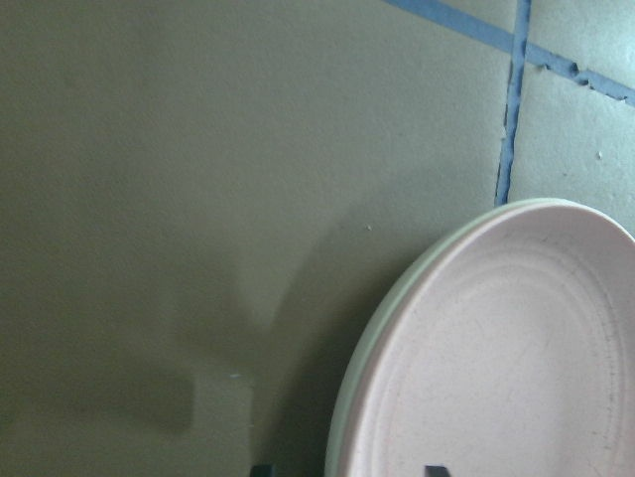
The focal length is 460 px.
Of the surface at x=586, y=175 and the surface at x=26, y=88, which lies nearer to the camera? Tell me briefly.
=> The surface at x=26, y=88, by the look of it.
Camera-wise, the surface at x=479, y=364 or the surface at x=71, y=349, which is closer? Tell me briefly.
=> The surface at x=71, y=349 is closer to the camera.
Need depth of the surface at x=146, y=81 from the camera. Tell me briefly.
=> Looks like 5.9 inches.
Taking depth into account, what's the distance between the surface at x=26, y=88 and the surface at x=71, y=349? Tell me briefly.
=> About 3.0 inches.
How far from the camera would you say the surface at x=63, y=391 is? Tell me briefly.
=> The camera is 5.5 inches from the surface at x=63, y=391.
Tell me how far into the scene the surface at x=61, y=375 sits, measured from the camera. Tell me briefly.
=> The surface at x=61, y=375 sits about 5.5 inches away.
